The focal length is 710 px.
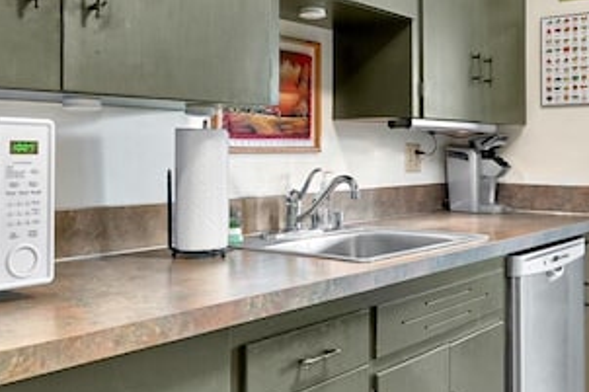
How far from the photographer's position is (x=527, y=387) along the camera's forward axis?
2.24 metres

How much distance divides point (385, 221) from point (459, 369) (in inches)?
33.5

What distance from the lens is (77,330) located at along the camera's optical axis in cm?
108

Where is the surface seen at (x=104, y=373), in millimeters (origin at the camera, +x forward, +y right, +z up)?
(1141, -283, -267)

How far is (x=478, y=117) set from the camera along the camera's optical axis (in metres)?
2.66

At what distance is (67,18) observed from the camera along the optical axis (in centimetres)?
136

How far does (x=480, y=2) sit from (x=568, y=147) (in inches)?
28.5

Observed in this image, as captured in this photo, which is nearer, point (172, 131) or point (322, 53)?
point (172, 131)

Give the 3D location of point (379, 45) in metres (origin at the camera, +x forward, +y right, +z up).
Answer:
(2.42, 0.30, 0.52)

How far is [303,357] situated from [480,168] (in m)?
1.76

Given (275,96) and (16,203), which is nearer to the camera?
(16,203)

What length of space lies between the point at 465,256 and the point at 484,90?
1035mm

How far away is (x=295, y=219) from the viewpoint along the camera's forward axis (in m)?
2.27

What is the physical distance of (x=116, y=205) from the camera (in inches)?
72.9

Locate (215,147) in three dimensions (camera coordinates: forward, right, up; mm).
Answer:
(1732, -185, 119)

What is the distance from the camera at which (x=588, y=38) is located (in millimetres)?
2758

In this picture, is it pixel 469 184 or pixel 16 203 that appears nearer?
pixel 16 203

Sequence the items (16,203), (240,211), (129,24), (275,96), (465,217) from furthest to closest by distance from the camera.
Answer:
1. (465,217)
2. (240,211)
3. (275,96)
4. (129,24)
5. (16,203)

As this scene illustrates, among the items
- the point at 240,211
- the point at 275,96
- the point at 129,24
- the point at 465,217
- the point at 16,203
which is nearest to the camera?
the point at 16,203

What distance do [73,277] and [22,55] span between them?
47 centimetres

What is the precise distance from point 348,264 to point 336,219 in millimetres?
803

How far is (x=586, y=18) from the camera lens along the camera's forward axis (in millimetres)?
2761

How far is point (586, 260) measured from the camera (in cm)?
268
